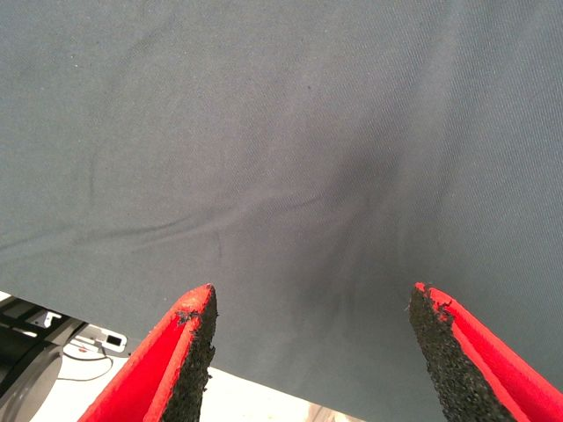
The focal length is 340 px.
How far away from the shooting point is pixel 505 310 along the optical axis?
8.64 inches

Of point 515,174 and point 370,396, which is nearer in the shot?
point 515,174

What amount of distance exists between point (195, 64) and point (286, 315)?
15.6 cm

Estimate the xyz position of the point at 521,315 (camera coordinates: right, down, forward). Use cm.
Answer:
(15.6, 6.4, 22.0)

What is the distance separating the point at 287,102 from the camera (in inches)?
6.90

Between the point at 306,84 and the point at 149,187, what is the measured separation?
10.2cm

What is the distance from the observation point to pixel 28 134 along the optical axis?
180 mm

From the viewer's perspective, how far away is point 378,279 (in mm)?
211

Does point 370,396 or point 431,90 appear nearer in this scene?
point 431,90

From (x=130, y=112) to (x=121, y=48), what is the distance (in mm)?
31

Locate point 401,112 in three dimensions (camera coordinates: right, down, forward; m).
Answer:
(0.062, -0.055, 0.177)

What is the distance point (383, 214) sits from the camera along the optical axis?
0.645 ft

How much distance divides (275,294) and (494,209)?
14.0 cm

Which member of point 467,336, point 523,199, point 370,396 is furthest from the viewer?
point 370,396

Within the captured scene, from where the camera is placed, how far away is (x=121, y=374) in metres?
0.07

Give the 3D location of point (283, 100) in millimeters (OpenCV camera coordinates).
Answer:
(0, -60, 175)

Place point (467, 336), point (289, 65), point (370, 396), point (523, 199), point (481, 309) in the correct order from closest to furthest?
point (467, 336), point (289, 65), point (523, 199), point (481, 309), point (370, 396)

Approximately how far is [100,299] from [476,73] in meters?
0.25

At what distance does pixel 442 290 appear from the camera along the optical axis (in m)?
0.21

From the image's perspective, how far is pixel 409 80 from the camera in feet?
0.56

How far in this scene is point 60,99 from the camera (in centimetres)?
17.4

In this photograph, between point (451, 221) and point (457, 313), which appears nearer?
point (457, 313)
